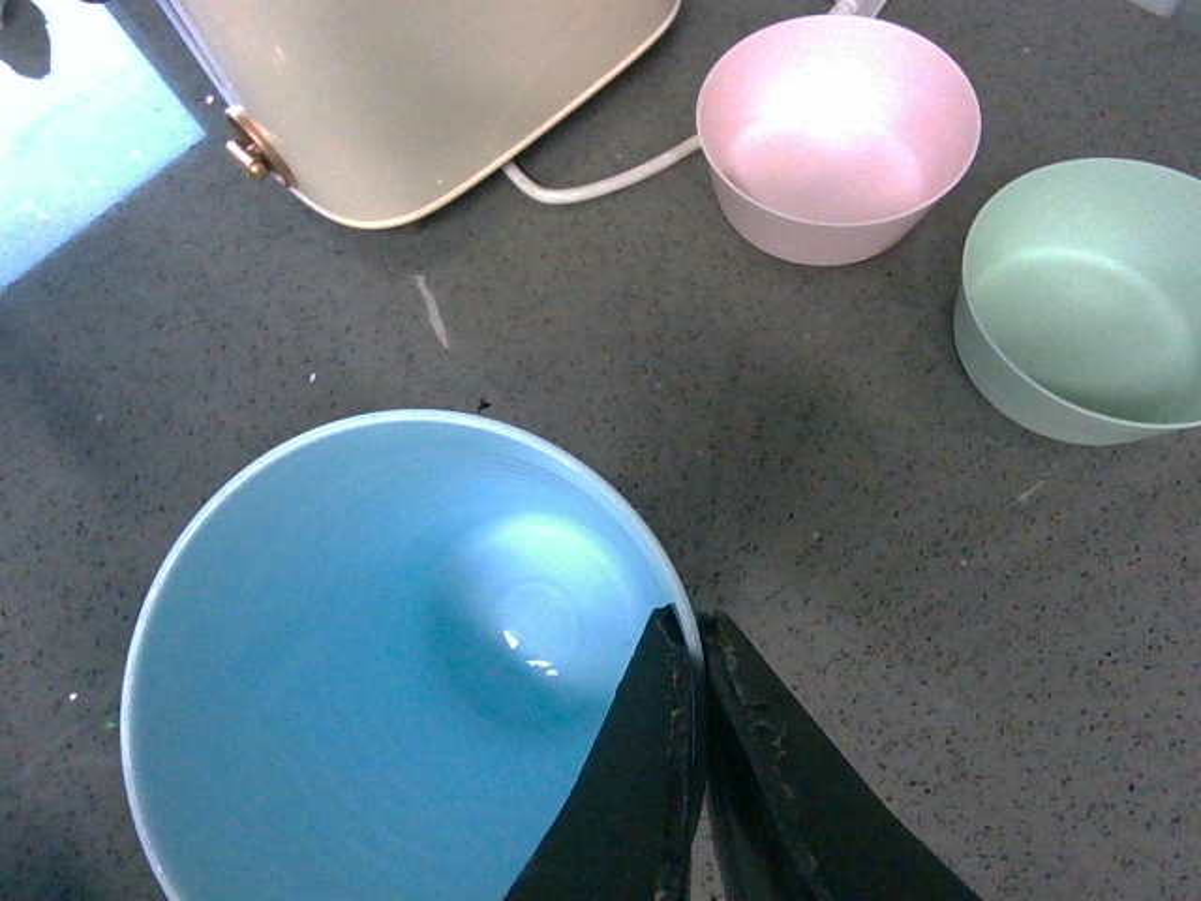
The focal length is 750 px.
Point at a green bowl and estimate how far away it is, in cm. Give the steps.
Pixel: (1079, 310)
Edges: (1077, 160), (1077, 443)
Span in pixels = 443 - 160 = 283 px
Actual span ≈ 11.2 cm
Distance = focal length × actual span / span in pixels = 750 × 11.2 / 283 = 29.7 cm
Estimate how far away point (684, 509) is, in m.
0.305
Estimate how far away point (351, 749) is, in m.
0.137
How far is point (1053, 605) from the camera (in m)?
0.276
